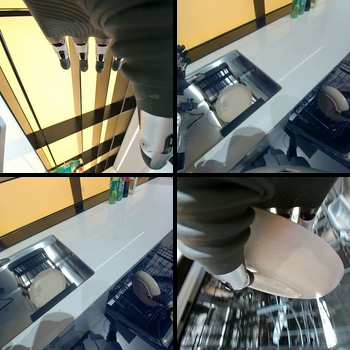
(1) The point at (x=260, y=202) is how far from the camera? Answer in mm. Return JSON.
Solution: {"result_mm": 76}
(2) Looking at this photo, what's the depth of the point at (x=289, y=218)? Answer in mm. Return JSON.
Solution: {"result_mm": 124}
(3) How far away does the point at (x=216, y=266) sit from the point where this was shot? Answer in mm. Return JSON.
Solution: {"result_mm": 65}
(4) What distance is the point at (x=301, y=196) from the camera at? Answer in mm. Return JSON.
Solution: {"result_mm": 77}
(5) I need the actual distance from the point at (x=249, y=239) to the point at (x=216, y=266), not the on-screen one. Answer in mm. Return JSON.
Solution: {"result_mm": 31}
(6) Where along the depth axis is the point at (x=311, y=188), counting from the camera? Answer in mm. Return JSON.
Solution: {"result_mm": 71}
